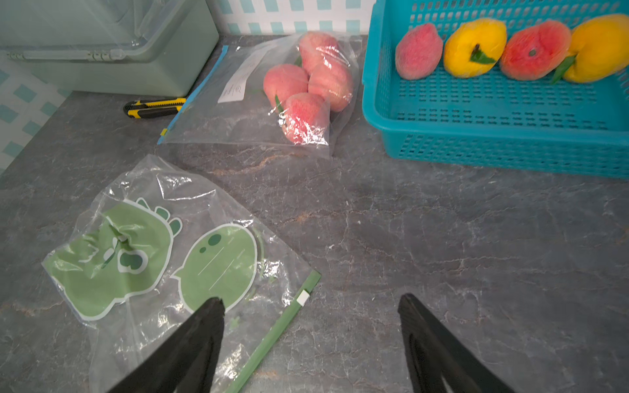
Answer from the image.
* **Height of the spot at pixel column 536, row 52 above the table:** 5.1 cm
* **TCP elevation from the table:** 18.3 cm
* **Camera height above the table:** 28.9 cm
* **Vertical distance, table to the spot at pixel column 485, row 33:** 6.7 cm
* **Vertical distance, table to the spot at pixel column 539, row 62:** 4.3 cm
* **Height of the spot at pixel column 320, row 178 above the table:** 0.0 cm
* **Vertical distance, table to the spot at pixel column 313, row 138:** 5.0 cm
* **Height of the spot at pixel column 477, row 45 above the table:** 6.1 cm
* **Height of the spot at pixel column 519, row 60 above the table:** 4.2 cm
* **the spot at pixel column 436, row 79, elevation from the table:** 0.0 cm
